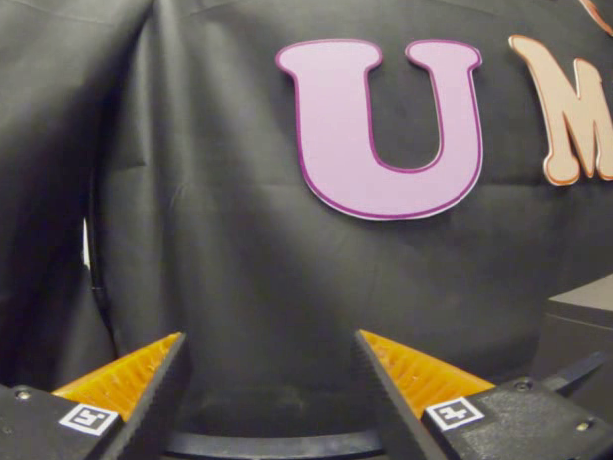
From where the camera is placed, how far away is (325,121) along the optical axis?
333 mm

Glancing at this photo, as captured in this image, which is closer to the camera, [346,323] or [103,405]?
[103,405]

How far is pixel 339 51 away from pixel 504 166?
25.7 cm

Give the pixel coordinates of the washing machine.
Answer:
(270, 455)

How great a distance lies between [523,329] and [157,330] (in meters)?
0.461

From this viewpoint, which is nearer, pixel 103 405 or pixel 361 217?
pixel 103 405

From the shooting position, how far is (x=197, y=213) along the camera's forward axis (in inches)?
13.54

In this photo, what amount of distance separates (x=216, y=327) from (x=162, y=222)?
15.1 cm

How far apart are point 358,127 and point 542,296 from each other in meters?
0.351

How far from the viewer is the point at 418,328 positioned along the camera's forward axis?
338 millimetres

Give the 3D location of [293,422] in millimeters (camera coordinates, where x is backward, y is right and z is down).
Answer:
(-339, -10, 275)

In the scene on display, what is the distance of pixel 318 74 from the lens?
0.333 meters

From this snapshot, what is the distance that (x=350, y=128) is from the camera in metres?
0.335

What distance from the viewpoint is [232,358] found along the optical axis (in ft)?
1.129

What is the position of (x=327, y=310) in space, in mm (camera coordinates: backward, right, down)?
(-341, 23, 99)

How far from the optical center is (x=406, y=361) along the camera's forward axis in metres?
0.120

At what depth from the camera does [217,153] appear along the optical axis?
342 mm
